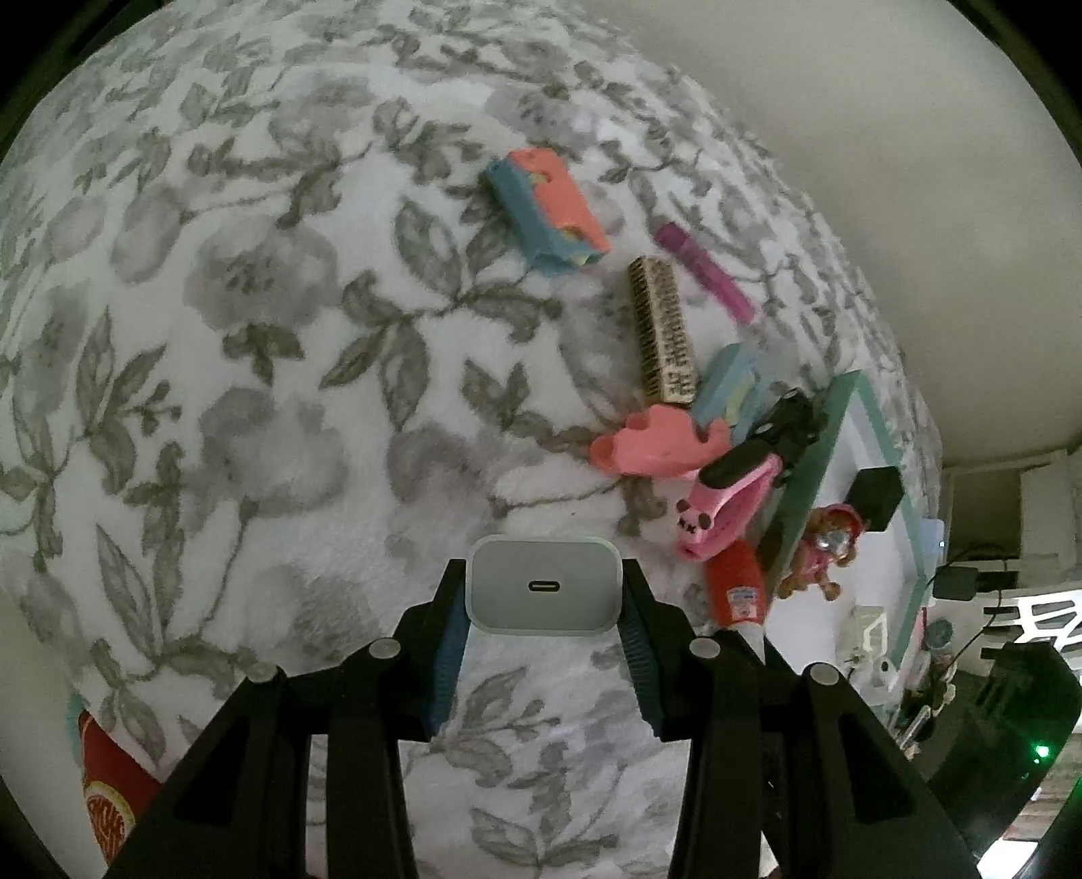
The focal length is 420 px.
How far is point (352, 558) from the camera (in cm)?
13.9
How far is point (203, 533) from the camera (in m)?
0.116
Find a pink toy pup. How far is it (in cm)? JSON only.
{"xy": [659, 443], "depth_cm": 17.2}
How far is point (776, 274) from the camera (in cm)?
25.9
